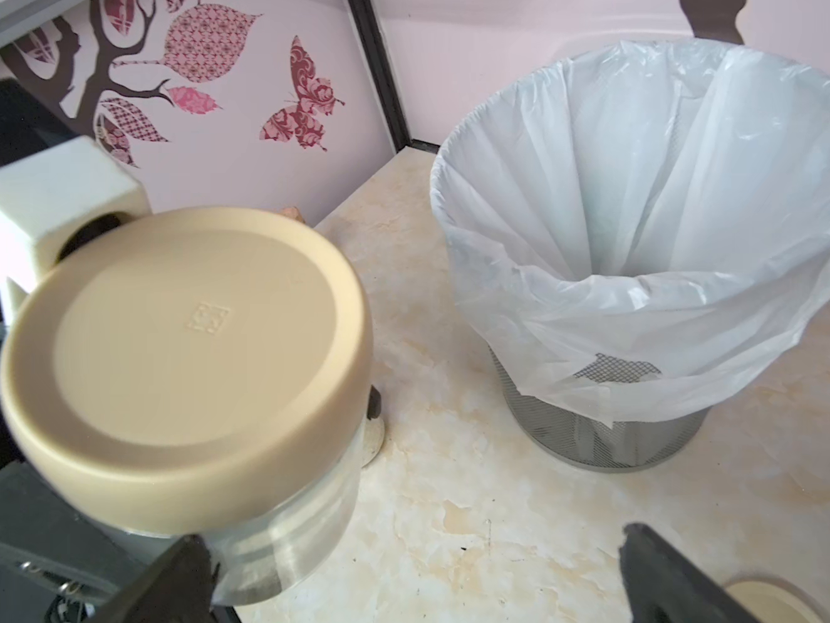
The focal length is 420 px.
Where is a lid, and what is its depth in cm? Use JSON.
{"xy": [186, 353], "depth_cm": 9.5}
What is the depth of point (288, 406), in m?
0.09
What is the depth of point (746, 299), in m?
0.21
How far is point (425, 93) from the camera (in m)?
0.82
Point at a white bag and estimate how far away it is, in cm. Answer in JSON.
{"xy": [658, 188], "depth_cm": 38.8}
